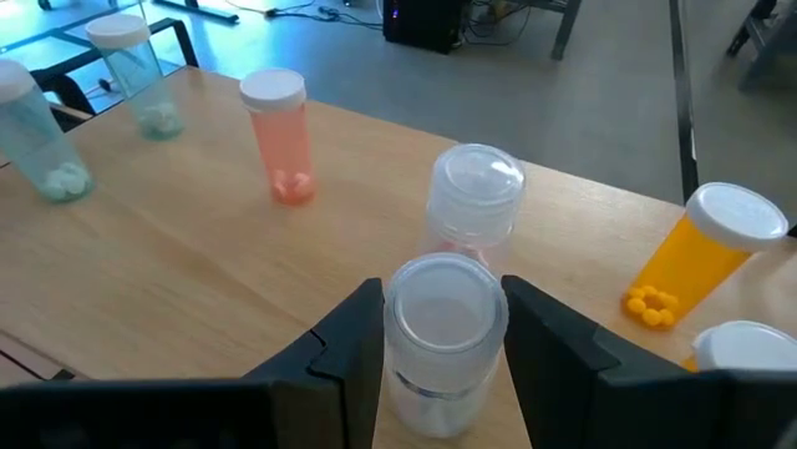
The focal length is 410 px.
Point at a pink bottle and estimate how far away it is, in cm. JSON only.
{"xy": [272, 87], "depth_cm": 16.6}
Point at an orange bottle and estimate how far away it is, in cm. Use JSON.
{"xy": [731, 225], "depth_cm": 12.3}
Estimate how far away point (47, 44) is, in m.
2.381
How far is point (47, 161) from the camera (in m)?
0.187
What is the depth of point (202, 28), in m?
2.719
